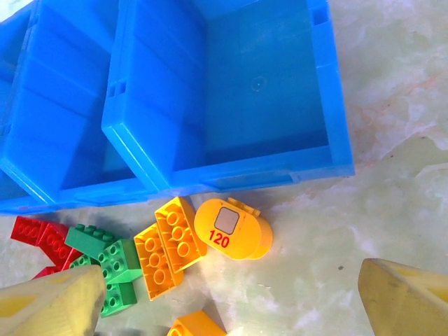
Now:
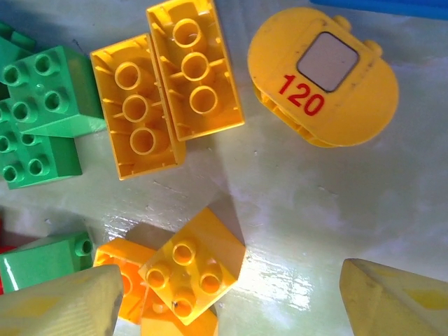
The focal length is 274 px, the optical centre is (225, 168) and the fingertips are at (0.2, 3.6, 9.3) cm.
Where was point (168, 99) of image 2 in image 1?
[167, 252]
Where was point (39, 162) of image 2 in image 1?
[114, 299]
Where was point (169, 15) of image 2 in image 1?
[165, 211]
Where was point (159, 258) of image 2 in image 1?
out of view
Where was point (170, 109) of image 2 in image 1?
[169, 257]
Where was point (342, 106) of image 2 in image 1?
[237, 239]
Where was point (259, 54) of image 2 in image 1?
[198, 223]
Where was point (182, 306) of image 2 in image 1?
out of view
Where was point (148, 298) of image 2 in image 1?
out of view
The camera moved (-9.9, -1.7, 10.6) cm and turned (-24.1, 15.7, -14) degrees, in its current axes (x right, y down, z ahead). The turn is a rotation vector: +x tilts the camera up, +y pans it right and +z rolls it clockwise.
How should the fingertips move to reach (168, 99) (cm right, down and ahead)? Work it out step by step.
Same point in image 1: (167, 252)
Lens distortion: small
Without the rotation = (167, 252) rotated by (24.1, -15.7, 14) degrees = (78, 109)
Shift in x = 78 - 168 = -90 px
Pixels from centre = 78 - 225 = -147 px
Depth = (focal length · move right - pixels from centre · move ahead) / shift = (274 · (-9.9) - (-147) · 10.6) / (-90) = (-2712.6 - (-1558.2)) / (-90) = -1154.4 / (-90) = 12.8 cm
Right of the camera = (x - centre x) · depth / focal length = (168 - 225) · 12.8 / 274 = -2.7 cm
Down from the camera = (y - centre y) · depth / focal length = (99 - 168) · 12.8 / 274 = -3.2 cm
From the fingertips = (right, down, depth) - fingertips = (-2.7, -3.2, 12.8) - (0.2, 3.6, 9.3) = (-2.9, -6.8, 3.5) cm
Between the fingers? no
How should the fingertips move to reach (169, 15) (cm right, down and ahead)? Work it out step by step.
Same point in image 1: (165, 211)
Lens distortion: small
Without the rotation = (165, 211) rotated by (24.1, -15.7, 14) degrees = (80, 63)
Shift in x = 80 - 169 = -89 px
Pixels from centre = 80 - 225 = -145 px
Depth = (focal length · move right - pixels from centre · move ahead) / shift = (274 · (-9.9) - (-145) · 10.6) / (-89) = (-2712.6 - (-1537)) / (-89) = -1175.6 / (-89) = 13.2 cm
Right of the camera ≈ -2.8 cm
Down from the camera ≈ -7.5 cm
From the fingertips = (right, down, depth) - fingertips = (-2.8, -7.5, 13.2) - (0.2, 3.6, 9.3) = (-3.0, -11.1, 3.9) cm
Between the fingers? no
